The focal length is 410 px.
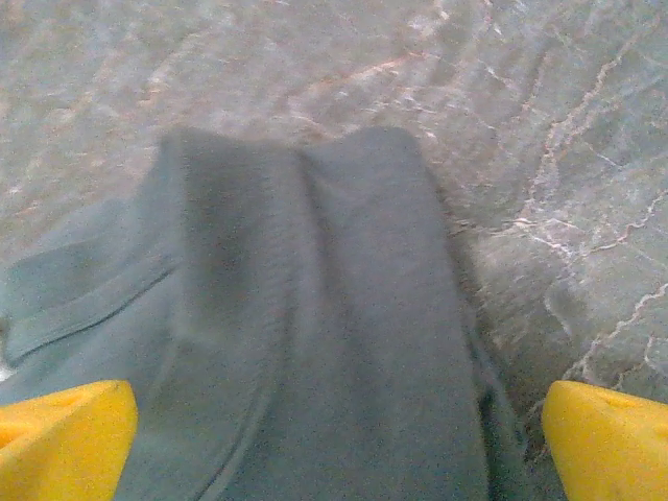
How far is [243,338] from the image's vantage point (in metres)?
0.12

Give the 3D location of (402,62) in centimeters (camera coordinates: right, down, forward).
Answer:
(2.3, -6.7, 14.6)

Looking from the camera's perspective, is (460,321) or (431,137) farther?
(431,137)

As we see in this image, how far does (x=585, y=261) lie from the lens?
0.377 ft

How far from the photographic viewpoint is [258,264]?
12.7 cm

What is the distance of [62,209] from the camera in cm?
21.8

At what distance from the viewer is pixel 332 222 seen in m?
0.13

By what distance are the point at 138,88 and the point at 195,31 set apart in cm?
4.2

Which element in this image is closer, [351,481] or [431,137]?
[351,481]

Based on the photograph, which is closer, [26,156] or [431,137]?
[431,137]

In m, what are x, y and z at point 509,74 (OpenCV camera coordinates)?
(0.055, -0.055, 0.130)

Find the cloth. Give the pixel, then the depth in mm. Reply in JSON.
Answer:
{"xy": [313, 333], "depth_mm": 119}

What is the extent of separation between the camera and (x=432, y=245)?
0.12 metres

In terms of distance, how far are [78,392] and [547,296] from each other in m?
0.12

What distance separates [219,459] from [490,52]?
15.0 centimetres

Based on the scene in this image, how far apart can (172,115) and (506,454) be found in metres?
0.19

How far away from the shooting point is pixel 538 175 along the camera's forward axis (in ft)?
0.40

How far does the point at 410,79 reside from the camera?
5.66 inches
